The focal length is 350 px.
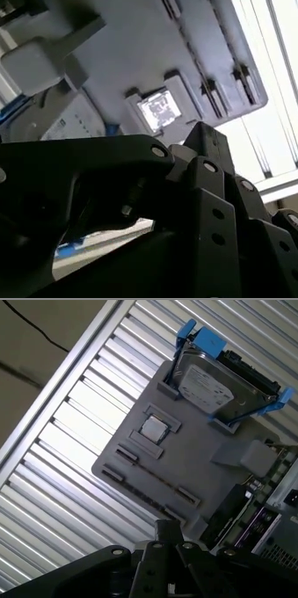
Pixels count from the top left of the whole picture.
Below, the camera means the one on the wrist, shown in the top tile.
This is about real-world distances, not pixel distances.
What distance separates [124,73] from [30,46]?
0.150 m

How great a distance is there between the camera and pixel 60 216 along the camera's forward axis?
0.075m

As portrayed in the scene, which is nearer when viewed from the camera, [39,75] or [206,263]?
[206,263]

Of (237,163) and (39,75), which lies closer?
(39,75)

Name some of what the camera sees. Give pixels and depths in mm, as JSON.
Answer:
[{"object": "holder", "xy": [132, 23], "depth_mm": 335}]

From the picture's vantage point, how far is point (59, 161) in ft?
0.294

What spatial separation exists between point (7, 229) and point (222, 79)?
0.309 meters

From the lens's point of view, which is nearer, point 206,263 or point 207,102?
point 206,263

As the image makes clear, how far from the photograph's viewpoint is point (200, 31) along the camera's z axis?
0.329m

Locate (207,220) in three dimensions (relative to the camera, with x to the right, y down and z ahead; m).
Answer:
(0.014, 0.018, 0.085)

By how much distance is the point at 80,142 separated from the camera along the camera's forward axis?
0.327 ft

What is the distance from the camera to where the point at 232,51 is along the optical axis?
334 millimetres

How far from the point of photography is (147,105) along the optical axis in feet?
1.203

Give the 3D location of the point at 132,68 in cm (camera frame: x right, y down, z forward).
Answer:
(-1.6, -8.1, 35.7)

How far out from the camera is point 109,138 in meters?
0.108

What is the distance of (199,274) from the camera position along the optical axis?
6.7 centimetres

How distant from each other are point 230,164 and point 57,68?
14.0cm

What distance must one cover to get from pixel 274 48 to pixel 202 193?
0.932 ft
